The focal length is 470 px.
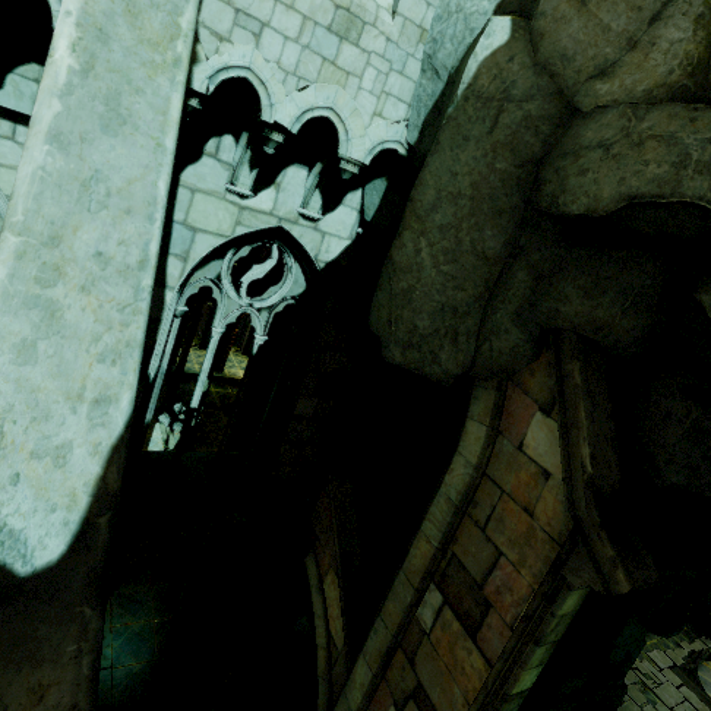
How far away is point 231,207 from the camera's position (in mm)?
7137

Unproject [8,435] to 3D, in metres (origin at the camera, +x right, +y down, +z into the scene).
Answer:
(-1.90, 0.42, 2.61)

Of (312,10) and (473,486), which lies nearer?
(312,10)

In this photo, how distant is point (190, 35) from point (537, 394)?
221 inches

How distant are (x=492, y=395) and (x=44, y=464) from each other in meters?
5.62

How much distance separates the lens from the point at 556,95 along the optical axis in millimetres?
5506

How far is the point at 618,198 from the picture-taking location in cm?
489

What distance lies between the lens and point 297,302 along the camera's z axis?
8.89 meters

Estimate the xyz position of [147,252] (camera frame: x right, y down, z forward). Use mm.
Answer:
(-1418, -718, 3131)

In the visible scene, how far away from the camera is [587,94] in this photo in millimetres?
5342

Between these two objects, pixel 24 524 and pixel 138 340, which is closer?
pixel 24 524

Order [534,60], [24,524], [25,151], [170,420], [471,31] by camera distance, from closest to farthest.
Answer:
1. [24,524]
2. [25,151]
3. [534,60]
4. [471,31]
5. [170,420]

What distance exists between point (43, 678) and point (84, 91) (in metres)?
3.41

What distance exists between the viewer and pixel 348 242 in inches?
328

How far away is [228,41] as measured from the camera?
17.5ft

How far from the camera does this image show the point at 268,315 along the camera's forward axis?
8.68 metres

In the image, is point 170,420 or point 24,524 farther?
point 170,420

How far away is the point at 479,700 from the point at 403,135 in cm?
788

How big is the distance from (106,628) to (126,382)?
1330 cm

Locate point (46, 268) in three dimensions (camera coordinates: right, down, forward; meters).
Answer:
(-1.87, -0.54, 2.79)

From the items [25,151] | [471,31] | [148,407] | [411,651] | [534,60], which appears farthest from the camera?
[148,407]

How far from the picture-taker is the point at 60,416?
2753 millimetres

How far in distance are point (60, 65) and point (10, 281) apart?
154 cm
